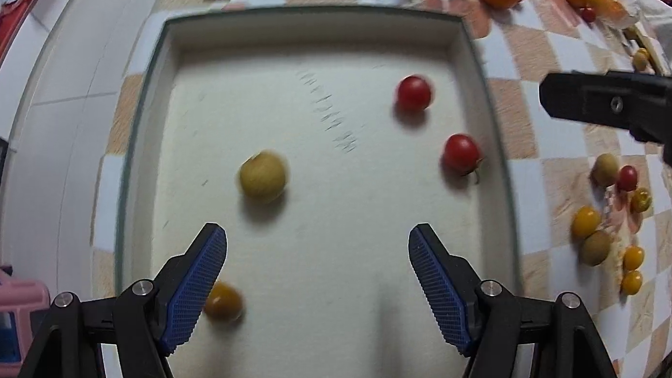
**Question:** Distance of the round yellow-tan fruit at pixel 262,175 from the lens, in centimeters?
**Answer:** 14.4 cm

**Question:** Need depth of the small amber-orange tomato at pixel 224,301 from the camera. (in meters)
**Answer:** 0.129 m

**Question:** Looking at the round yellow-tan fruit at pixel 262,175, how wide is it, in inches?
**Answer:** 1.0 in

